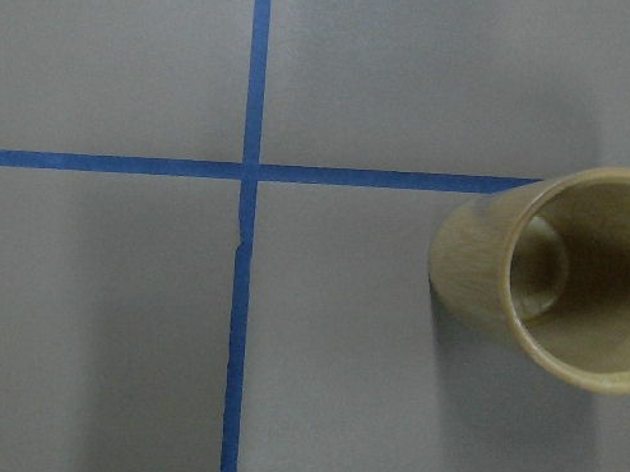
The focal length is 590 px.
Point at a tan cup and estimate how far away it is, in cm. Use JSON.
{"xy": [557, 265], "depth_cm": 33.2}
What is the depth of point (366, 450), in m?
0.343
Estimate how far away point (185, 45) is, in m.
0.362
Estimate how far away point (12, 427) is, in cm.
35.7
